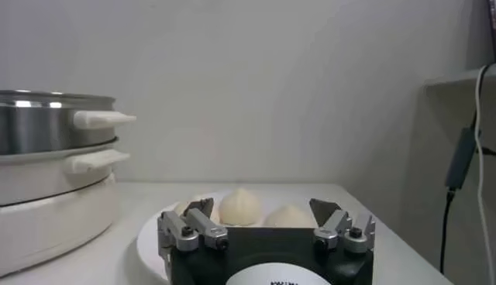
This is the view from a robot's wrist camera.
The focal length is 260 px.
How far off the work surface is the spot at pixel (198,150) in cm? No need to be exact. 8
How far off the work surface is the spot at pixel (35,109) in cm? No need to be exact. 20
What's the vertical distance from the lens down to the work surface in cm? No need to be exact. 21
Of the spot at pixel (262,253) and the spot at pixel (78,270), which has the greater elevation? spot at pixel (262,253)
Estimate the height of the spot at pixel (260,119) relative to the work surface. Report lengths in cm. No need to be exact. 17
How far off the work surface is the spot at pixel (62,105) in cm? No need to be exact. 20
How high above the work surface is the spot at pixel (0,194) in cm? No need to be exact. 10
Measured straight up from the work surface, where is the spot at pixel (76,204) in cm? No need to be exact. 7
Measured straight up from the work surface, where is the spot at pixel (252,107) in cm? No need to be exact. 20
